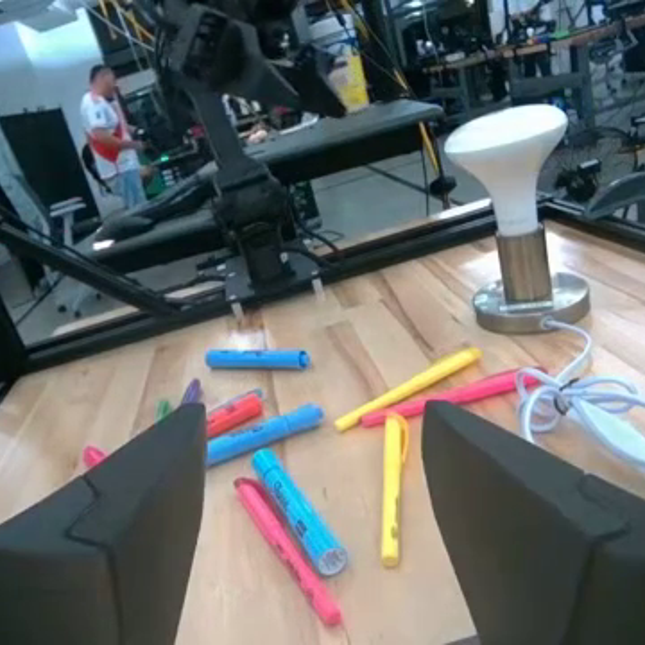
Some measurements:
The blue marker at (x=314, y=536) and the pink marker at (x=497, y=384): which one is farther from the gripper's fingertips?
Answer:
pink marker
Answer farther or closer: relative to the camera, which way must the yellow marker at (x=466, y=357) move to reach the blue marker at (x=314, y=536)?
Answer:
closer
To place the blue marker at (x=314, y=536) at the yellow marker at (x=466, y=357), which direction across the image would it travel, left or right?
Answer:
right
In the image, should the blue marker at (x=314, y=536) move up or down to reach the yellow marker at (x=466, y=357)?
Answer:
up
